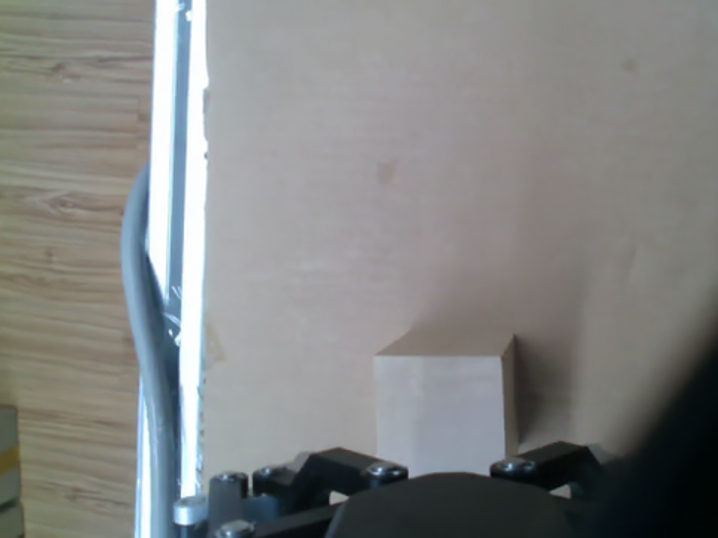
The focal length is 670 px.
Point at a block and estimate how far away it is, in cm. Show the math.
Position in the image: (445, 368)
Opposite edges: (377, 404), (511, 400)
Apparent span = sqrt((511 - 377)^2 + (404 - 400)^2) = 134 px
Actual span: about 5.9 cm
Depth = focal length * actual span / apparent span = 670 * 5.9 / 134 = 29.5 cm
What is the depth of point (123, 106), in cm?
138.0
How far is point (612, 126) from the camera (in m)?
0.336
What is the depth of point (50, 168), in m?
1.422
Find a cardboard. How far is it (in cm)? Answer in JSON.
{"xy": [488, 156], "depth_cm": 34.7}
